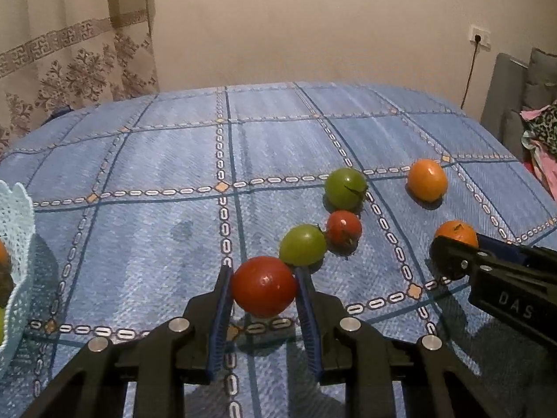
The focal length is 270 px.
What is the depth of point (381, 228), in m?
0.20
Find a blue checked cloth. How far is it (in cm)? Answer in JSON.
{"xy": [149, 193], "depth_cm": 22.6}
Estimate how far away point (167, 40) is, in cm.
85.7
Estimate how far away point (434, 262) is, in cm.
16.1
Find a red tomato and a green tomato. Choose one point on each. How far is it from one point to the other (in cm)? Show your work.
Red tomato: pixel (263, 286), depth ≈ 10.7 cm
Green tomato: pixel (303, 246), depth ≈ 16.5 cm
Offset across the image ≈ 2.6 cm
Depth offset = 16.5 - 10.7 = 5.8 cm
Straight-line distance = √(offset across the image² + depth offset²) = √(2.6² + 5.8²) = 6.4 cm
